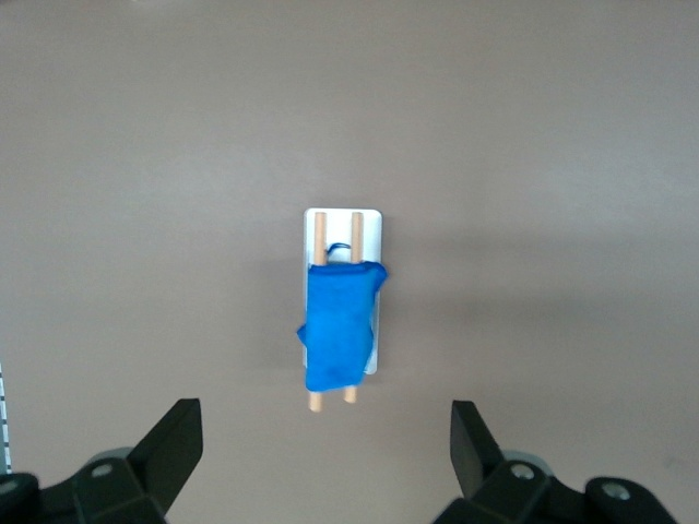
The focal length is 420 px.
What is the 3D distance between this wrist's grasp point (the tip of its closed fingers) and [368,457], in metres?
0.541

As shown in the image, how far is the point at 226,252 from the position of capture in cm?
62.3

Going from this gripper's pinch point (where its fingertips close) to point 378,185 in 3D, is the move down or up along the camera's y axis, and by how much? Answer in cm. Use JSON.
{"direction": "up", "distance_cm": 17.8}

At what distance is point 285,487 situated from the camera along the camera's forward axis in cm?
66.3

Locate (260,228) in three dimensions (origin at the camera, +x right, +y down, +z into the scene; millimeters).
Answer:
(-135, -55, 617)

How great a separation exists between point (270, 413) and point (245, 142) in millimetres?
407

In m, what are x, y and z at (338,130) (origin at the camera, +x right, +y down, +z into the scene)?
(-0.021, -0.192, 0.596)

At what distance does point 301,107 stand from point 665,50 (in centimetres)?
49.8

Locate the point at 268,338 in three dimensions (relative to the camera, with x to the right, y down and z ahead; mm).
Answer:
(-127, 108, 636)

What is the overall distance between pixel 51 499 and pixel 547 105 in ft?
2.133

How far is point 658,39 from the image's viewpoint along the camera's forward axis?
565 millimetres

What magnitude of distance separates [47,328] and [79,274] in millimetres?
102

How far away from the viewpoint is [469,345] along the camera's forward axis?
0.623 meters

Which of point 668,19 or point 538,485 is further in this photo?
point 668,19

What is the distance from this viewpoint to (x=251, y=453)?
2.161 ft

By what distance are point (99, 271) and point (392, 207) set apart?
1.473ft

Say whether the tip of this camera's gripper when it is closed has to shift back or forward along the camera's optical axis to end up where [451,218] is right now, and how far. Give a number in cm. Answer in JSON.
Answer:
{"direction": "forward", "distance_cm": 43.9}

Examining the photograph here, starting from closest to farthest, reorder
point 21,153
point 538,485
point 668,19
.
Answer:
point 538,485, point 668,19, point 21,153

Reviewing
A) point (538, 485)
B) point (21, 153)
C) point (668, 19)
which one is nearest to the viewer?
point (538, 485)

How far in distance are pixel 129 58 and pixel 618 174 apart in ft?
2.327

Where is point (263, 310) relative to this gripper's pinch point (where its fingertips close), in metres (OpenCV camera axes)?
(-0.122, 0.003, 0.467)

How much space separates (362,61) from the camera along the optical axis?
0.584 metres

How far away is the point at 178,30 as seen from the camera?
590 mm

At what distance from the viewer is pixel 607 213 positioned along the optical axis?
0.592 m

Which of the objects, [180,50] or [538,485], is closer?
[538,485]

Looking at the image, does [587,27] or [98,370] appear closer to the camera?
[587,27]

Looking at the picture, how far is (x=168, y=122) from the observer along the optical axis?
1.984 feet
